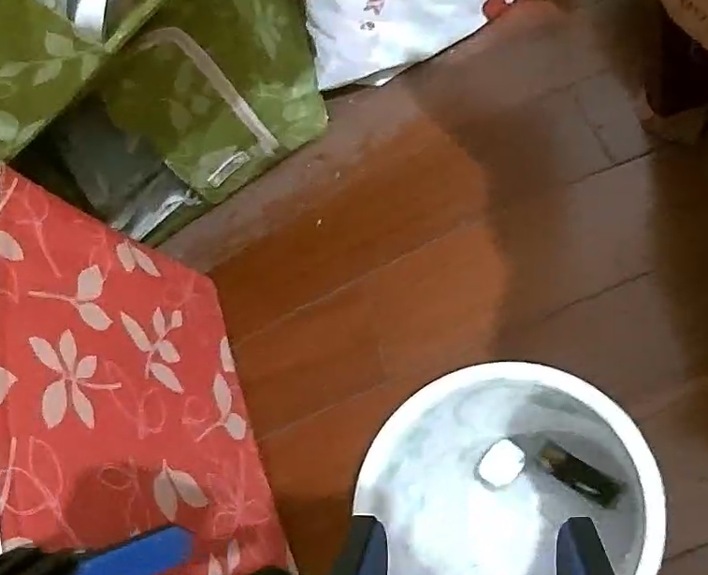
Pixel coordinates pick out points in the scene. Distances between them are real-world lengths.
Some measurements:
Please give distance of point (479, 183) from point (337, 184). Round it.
They're about 17 cm apart.
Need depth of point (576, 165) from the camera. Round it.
I'd say 55 cm.
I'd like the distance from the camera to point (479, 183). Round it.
Roughly 59 cm.
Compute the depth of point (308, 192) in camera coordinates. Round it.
Close to 70 cm.
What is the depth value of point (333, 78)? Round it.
It's roughly 71 cm from the lens.
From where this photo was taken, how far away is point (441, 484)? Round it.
Roughly 43 cm.
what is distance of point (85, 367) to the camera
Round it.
Roughly 43 cm.
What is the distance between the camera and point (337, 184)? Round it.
68 cm from the camera.
